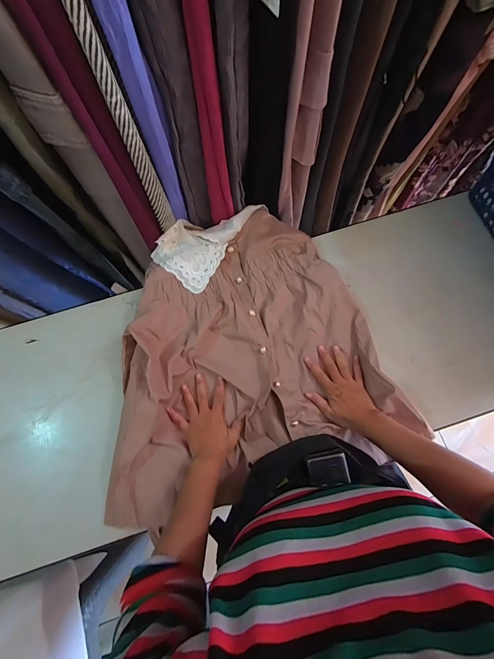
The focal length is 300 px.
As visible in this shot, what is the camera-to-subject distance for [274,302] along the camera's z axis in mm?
601

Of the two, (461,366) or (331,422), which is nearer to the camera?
(331,422)

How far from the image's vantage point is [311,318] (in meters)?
0.576

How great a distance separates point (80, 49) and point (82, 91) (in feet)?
0.126

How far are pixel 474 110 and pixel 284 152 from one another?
0.339 metres

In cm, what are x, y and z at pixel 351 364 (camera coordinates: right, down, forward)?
(20.4, 6.9, 57.9)

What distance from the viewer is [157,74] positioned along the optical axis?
362 mm

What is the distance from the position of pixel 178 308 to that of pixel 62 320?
0.242m

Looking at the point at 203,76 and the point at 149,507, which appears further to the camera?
the point at 149,507

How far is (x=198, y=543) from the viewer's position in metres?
0.397

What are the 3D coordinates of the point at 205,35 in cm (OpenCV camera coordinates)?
(-4.7, -32.9, 33.2)

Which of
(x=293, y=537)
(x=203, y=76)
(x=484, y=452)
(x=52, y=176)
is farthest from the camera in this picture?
(x=484, y=452)

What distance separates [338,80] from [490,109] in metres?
0.304

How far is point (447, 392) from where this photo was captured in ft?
1.903

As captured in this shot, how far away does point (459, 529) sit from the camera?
0.255 meters

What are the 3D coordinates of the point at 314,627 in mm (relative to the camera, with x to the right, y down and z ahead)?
(49, 217, 216)

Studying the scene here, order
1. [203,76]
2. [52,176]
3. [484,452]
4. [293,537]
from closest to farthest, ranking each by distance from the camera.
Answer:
[293,537]
[203,76]
[52,176]
[484,452]

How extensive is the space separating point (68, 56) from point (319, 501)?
538 millimetres

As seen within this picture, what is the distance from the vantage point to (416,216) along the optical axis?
0.705m

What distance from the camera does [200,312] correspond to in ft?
1.947

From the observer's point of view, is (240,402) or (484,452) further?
(484,452)

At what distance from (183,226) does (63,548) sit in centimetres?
65.3

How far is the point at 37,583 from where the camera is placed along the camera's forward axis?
609 millimetres
